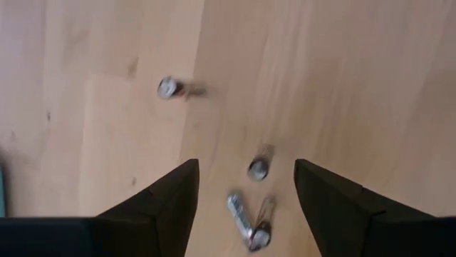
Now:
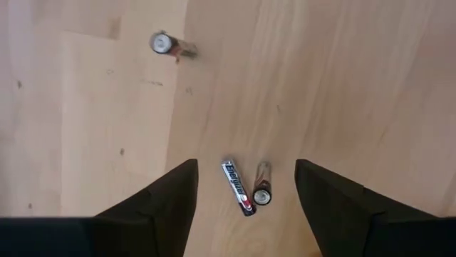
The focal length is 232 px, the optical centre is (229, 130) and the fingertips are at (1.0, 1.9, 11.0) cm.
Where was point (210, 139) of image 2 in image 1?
[217, 172]
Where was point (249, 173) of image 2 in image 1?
[254, 207]
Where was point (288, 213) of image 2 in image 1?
[293, 249]
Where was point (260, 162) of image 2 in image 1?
[265, 197]
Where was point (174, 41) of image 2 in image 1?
[179, 86]
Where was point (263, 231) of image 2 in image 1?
out of view
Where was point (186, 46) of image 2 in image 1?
[192, 87]
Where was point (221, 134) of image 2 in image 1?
[228, 168]
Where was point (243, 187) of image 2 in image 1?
[248, 220]
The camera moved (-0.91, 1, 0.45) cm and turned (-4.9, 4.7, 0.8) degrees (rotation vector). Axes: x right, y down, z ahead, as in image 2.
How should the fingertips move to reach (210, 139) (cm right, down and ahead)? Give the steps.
In image 1: (217, 172)
Lens distortion: small
With the camera's turn undone = (217, 172) rotated by (4.9, -4.7, -0.8) degrees = (198, 152)
Parallax in y = 152 − 139 = 13 px
Pixels from centre = 152 − 130 = 22 px
Depth = (focal length × move down − pixels from centre × move ahead) / parallax = (232 × 1 − 22 × 0.45) / 13 = (232 − 9.9) / 13 = 222.1 / 13 = 17.1 cm
Right of the camera = (x − centre x) × depth / focal length = (210 − 229) × 17.1 / 232 = -1.4 cm
Down from the camera = (y − centre y) × depth / focal length = (139 − 130) × 17.1 / 232 = 0.7 cm
From the fingertips = (right, down, depth) − fingertips = (-1.4, 0.7, 17.1) − (1.0, 1.9, 11.0) = (-2.4, -1.2, 6.1) cm
Would closing now pinch that exact spot? no
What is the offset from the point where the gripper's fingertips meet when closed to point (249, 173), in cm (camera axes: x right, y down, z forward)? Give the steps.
In image 1: (254, 207)
Lens distortion: small
With the camera's turn undone = (254, 207) rotated by (4.9, -4.7, -0.8) degrees = (235, 185)
Parallax in x = 235 − 249 = -14 px
Pixels from centre = 235 − 229 = 6 px
Depth = (focal length × move right − pixels from centre × move ahead) / parallax = (232 × (-0.91) − 6 × 0.45) / (-14) = (-211.12 − 2.7) / (-14) = -213.82 / (-14) = 15.3 cm
Right of the camera = (x − centre x) × depth / focal length = (249 − 229) × 15.3 / 232 = 1.3 cm
Down from the camera = (y − centre y) × depth / focal length = (173 − 130) × 15.3 / 232 = 2.8 cm
From the fingertips = (right, down, depth) − fingertips = (1.3, 2.8, 15.3) − (1.0, 1.9, 11.0) = (0.3, 0.9, 4.3) cm
Would closing now pinch that exact spot? no
